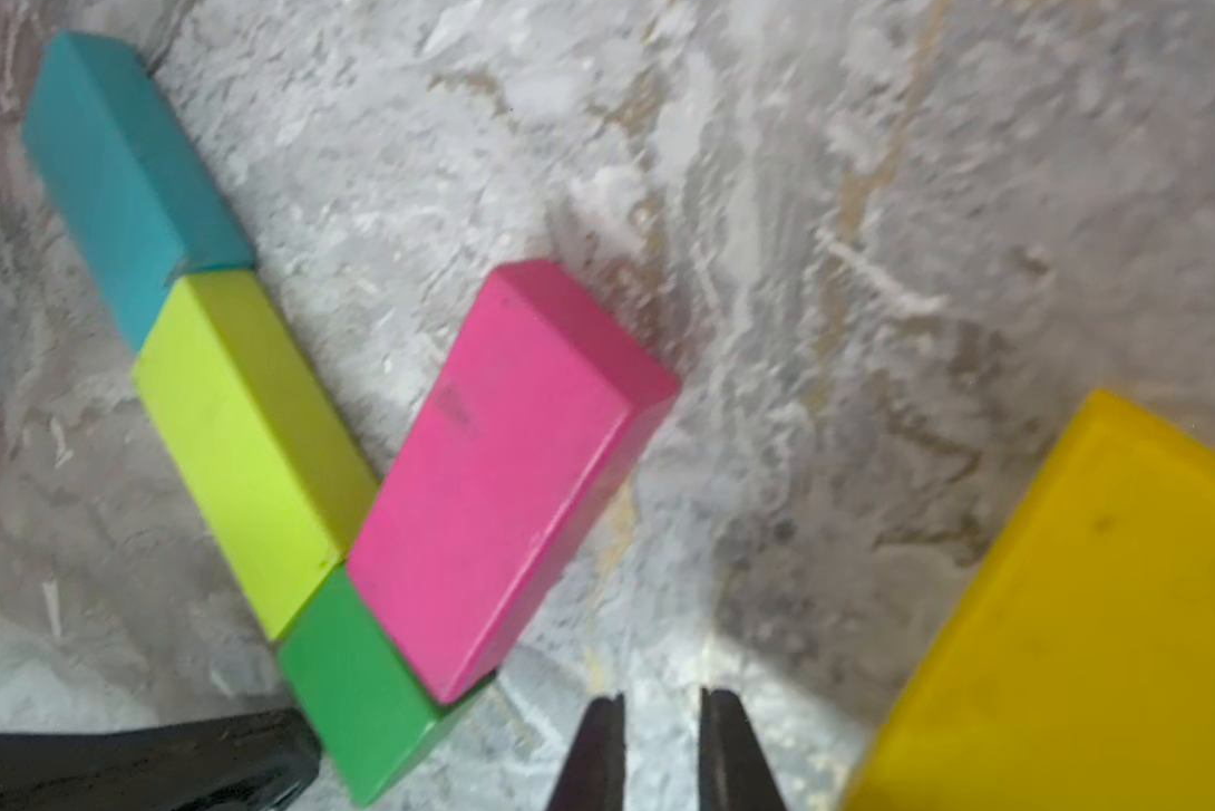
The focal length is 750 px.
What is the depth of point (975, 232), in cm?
8.8
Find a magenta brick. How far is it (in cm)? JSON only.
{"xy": [508, 463], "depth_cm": 10.6}
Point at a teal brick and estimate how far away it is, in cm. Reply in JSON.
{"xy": [127, 174], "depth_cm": 14.7}
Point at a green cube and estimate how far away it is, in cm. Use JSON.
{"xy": [365, 695], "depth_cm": 12.7}
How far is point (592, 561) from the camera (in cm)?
12.0
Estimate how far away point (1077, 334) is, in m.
0.084
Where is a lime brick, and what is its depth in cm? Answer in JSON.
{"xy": [258, 453], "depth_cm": 13.5}
